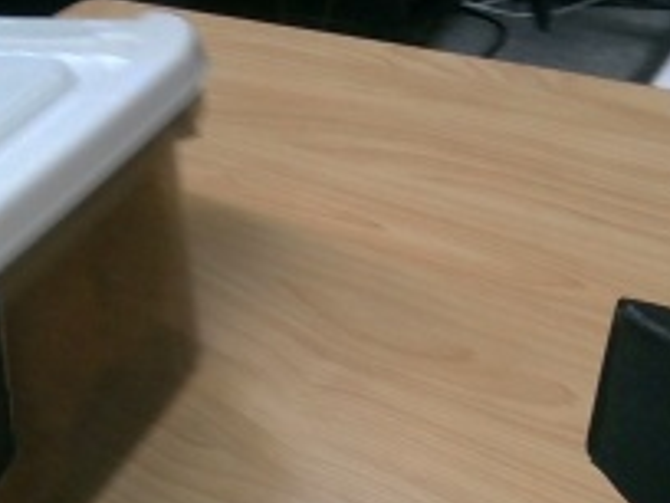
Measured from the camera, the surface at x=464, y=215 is 38.3 cm away.
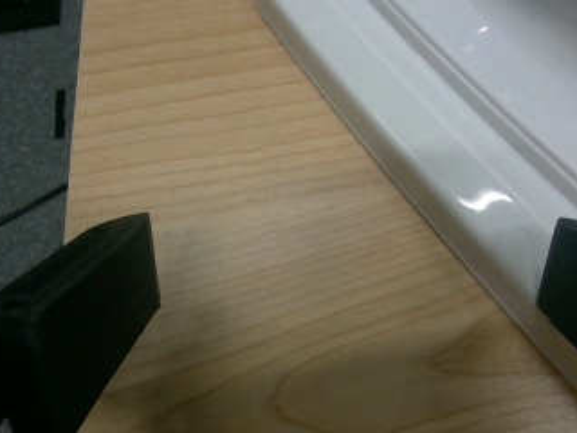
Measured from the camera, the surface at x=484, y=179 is 11.6 cm away.
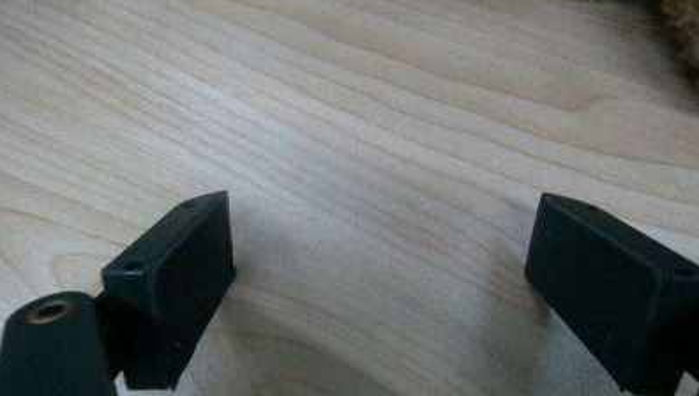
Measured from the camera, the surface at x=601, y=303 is 7.0 cm away.
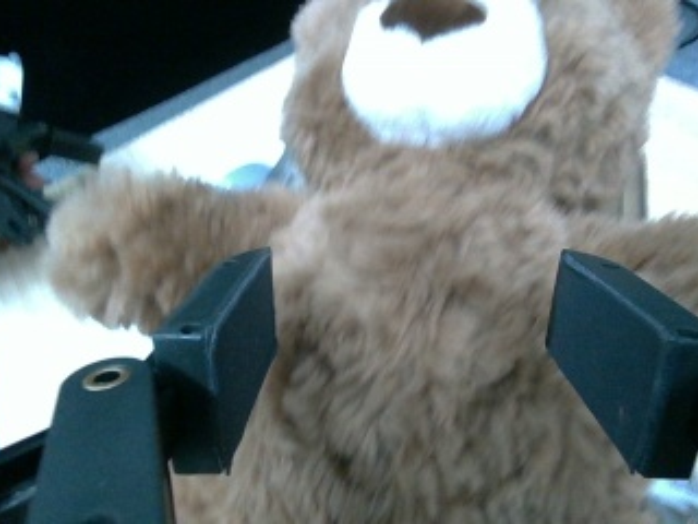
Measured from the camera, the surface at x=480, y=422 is 11.5 cm away.
